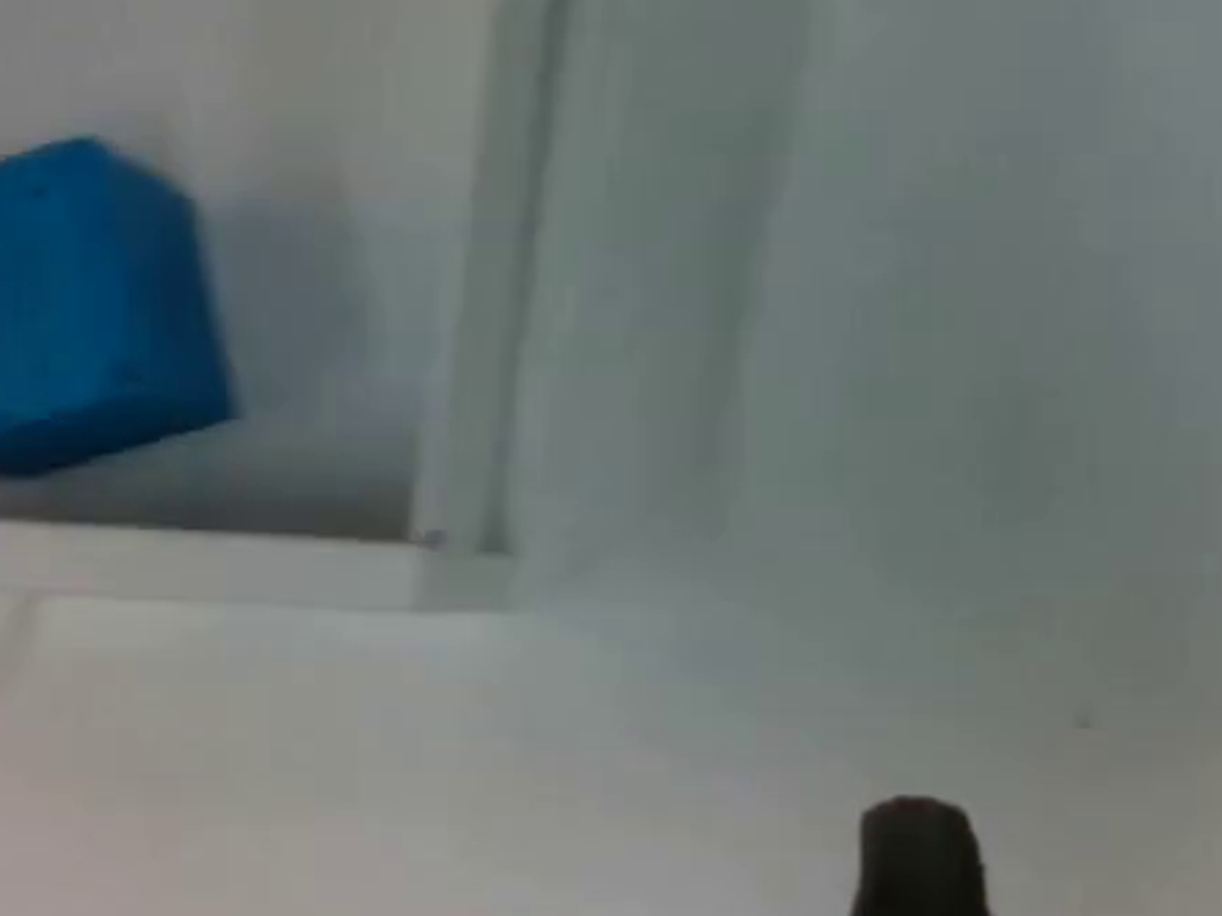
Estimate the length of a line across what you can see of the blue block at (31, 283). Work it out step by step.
Physical size ≈ 6.4 cm
Edges: (5, 161), (69, 463)
Size in the image = sqrt((69 - 5)^2 + (463 - 161)^2) = 309 px
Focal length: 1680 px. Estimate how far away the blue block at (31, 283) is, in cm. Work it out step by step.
Distance from the camera = focal length * physical size / size in the image = 1680 * 6.4 / 309 = 34.8 cm
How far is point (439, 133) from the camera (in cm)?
39.0
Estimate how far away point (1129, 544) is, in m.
0.360
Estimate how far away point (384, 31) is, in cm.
39.6
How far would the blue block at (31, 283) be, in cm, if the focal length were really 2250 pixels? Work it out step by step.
Distance from the camera = focal length * physical size / size in the image = 2250 * 6.4 / 309 = 46.6 cm
